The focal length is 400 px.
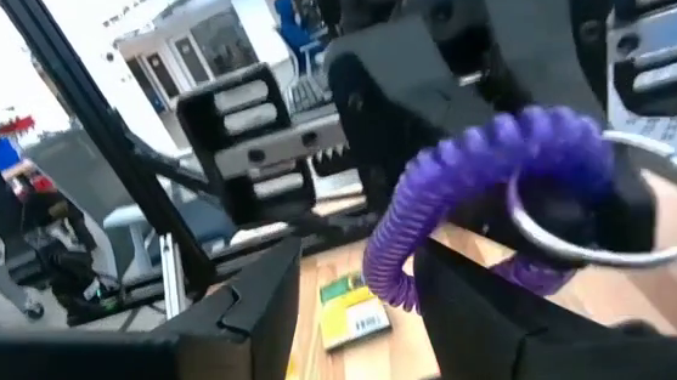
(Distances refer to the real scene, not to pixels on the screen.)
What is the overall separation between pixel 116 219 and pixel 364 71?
1535 mm

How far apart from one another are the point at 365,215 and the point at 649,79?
17.87 inches

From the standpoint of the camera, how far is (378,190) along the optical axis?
0.123 m

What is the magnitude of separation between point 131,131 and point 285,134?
463 millimetres

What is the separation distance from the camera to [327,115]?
5.30 inches

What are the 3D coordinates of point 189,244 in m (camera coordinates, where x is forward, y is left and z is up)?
(0.583, 0.225, -0.082)

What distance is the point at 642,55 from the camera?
0.419 feet

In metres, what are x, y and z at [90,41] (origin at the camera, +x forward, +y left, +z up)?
(3.792, 2.490, 1.489)

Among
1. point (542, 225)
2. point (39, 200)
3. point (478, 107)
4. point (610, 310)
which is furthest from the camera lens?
point (39, 200)

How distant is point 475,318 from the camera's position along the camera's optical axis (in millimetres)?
73

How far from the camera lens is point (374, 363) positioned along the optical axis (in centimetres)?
37.5

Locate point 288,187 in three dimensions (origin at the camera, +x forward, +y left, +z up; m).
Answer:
(0.154, 0.020, 0.001)

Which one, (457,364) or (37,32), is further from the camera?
(37,32)

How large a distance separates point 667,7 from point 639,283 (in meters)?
0.302

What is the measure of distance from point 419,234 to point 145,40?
4.633 m

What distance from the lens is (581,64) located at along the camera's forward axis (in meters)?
0.105

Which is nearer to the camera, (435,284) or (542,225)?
(542,225)

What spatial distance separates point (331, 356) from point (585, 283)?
248 mm

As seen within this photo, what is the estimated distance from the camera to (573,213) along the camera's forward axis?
6.8 cm

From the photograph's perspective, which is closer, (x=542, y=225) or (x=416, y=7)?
(x=542, y=225)

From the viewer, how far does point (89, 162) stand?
1652 millimetres

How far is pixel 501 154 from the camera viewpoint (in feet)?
0.231

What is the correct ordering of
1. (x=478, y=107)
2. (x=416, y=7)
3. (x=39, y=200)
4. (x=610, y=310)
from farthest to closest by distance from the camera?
(x=39, y=200) > (x=610, y=310) > (x=416, y=7) > (x=478, y=107)
